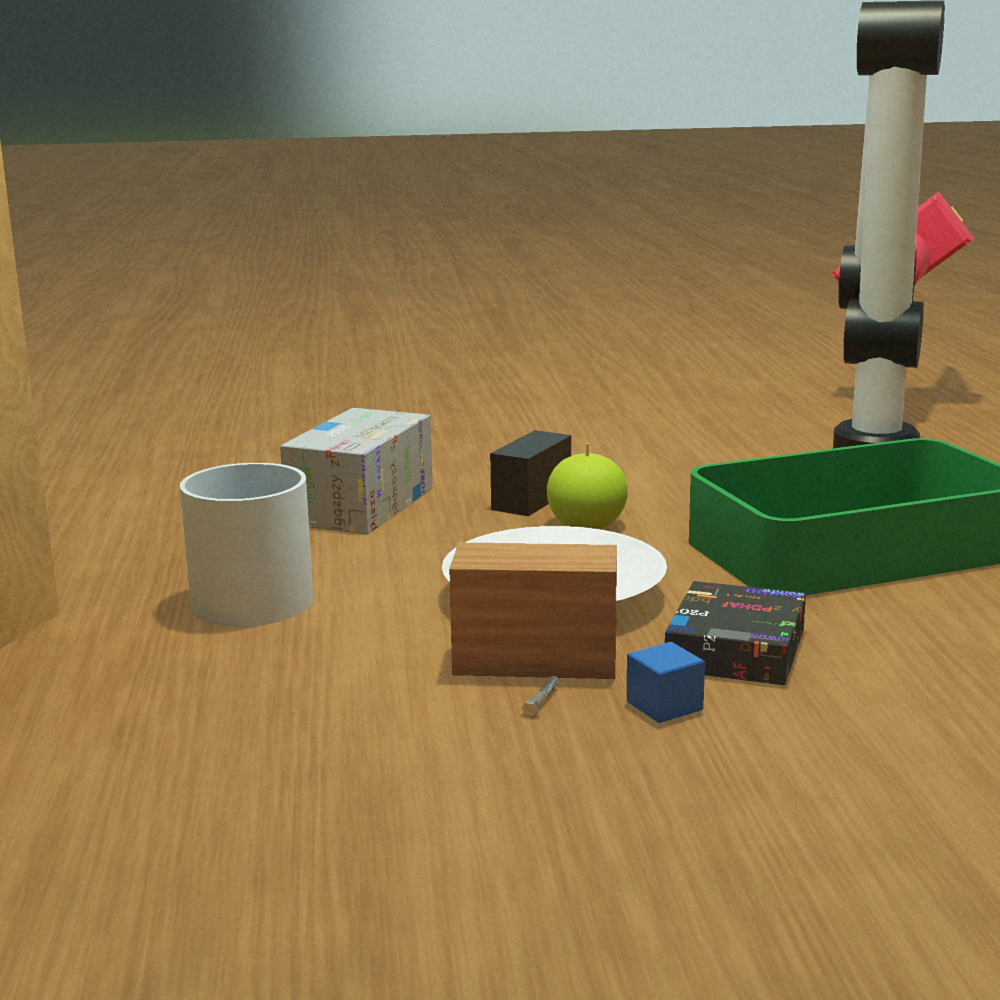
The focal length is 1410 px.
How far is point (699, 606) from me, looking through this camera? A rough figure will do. Roughly 89 cm.
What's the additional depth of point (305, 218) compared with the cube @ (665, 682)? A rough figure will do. Roughly 218 cm.
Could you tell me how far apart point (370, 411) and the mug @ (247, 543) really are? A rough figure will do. Roughly 31 cm.
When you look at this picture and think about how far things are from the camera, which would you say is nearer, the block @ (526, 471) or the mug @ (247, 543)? The mug.
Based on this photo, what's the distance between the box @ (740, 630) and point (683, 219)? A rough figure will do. Roughly 212 cm.
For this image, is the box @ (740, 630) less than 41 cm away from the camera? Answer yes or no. No.
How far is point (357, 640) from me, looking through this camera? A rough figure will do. Roughly 91 cm.
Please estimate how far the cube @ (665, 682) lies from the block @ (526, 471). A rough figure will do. Roughly 37 cm.
